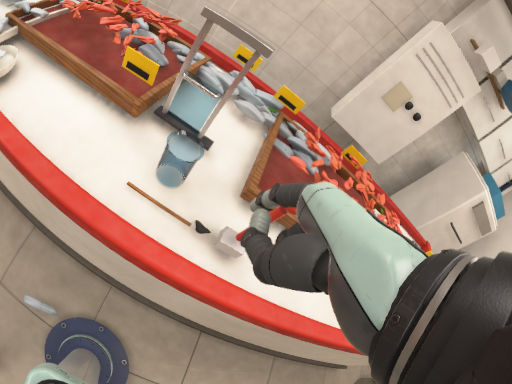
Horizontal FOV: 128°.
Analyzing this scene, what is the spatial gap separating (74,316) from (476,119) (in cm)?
334.4

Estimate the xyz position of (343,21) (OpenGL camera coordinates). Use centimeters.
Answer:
(74.2, 144.5, -147.1)

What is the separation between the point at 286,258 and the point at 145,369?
1.393 meters

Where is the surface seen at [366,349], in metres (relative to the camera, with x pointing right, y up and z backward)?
(0.039, -0.055, -0.060)

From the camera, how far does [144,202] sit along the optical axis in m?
0.534

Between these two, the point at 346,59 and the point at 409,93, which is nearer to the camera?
the point at 409,93

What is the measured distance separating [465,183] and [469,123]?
590 millimetres

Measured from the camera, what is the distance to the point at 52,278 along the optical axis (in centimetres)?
84.2

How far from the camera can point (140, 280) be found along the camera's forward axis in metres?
0.731

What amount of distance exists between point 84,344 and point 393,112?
2586 millimetres

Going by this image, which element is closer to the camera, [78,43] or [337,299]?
[337,299]

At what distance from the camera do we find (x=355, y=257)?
0.076 metres

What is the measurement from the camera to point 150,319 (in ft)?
3.538

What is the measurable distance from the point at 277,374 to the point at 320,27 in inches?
109.54

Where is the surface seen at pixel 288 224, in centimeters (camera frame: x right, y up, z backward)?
(10.5, -10.5, -72.9)

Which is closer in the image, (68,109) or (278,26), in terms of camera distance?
(68,109)

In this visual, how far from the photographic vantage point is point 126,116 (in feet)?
2.008

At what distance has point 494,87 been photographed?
1049 mm

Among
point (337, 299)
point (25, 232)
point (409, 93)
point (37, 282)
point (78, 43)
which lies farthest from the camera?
point (409, 93)

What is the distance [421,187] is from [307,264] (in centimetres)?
255.2

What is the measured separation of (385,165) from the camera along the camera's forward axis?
7.737ft

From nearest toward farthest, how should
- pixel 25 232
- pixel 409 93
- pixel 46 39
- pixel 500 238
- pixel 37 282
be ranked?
1. pixel 46 39
2. pixel 37 282
3. pixel 25 232
4. pixel 409 93
5. pixel 500 238

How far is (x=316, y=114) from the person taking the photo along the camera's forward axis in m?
2.197
